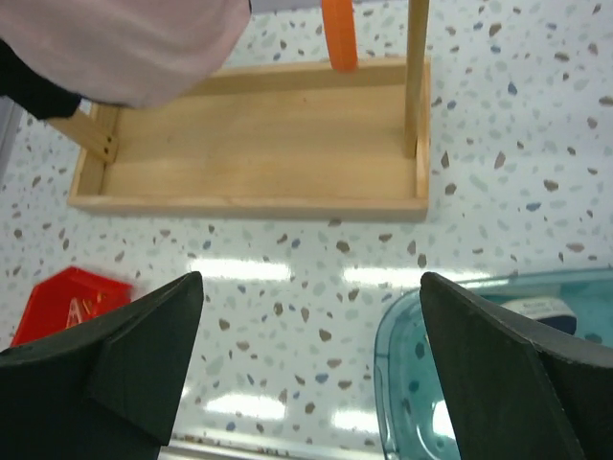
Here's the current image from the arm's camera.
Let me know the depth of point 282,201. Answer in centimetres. Around 53.0 centimetres.
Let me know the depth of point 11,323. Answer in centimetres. Around 63.7 centimetres.
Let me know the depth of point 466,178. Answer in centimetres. Around 53.7 centimetres.
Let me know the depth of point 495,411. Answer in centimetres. Around 8.8 centimetres.
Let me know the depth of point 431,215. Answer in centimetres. Around 53.5 centimetres.
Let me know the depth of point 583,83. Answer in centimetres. Around 53.5 centimetres.
